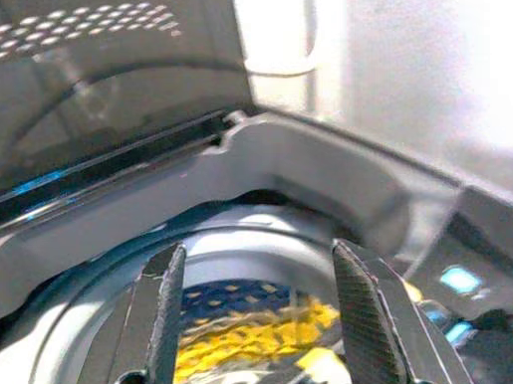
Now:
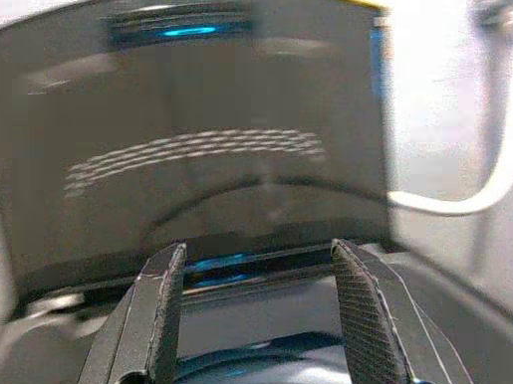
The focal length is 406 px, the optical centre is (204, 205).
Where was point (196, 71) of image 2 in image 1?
out of view
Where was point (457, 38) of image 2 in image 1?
out of view
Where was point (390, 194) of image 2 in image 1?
[245, 62]
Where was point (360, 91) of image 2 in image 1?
out of view
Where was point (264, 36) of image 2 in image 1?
out of view
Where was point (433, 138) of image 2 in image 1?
[267, 12]
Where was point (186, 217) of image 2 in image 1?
[59, 111]
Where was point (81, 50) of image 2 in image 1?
out of view
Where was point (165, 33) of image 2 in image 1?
out of view
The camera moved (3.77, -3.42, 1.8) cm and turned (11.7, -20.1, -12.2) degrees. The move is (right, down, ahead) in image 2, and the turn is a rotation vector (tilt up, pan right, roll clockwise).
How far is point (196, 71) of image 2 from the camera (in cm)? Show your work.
Same point in image 1: out of view, so can't triangulate
Depth by eye ~ 39.7 cm
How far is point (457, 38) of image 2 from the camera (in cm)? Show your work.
Same point in image 1: out of view, so can't triangulate
Depth by eye ~ 60.9 cm
